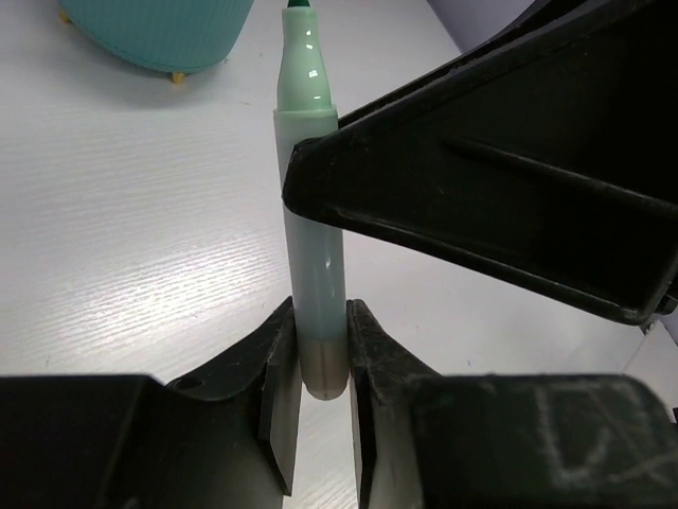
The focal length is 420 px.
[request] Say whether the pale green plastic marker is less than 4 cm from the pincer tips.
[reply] no
